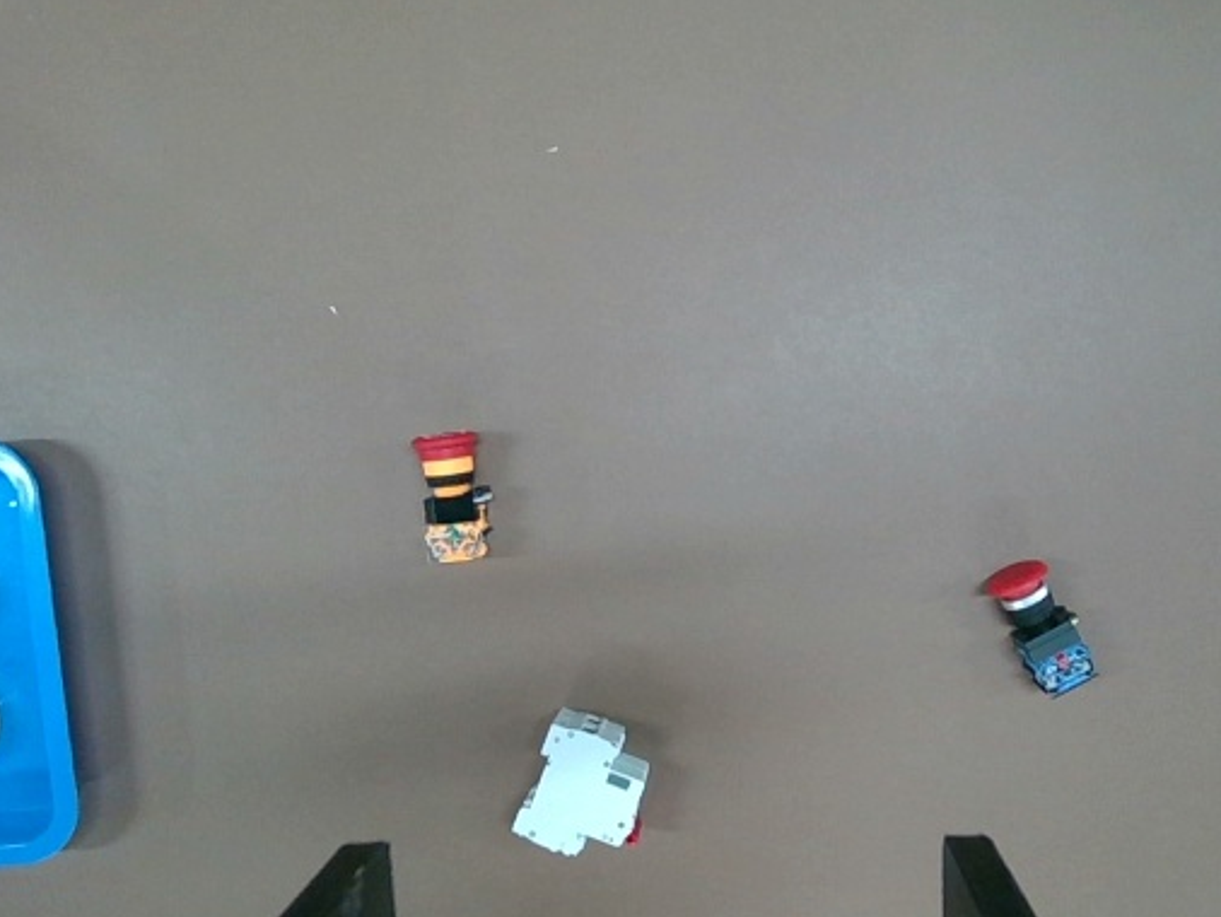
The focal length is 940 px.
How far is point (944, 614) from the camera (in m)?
0.589
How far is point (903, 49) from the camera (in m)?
0.556
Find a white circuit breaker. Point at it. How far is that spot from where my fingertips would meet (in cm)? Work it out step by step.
Where the fingertips would meet: at (667, 855), depth ~ 16.4 cm
White circuit breaker: at (587, 795), depth ~ 56.5 cm
Ahead = object depth - fingertip depth = 56.5 - 16.4 = 40.1 cm
Right of the fingertips ~ -7.5 cm
Down from the fingertips ~ 11.0 cm
Total distance = sqrt(ahead**2 + right**2 + down**2) = sqrt(40.1**2 + (-7.5)**2 + 11.0**2) = 42.3 cm
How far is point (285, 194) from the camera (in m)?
0.567
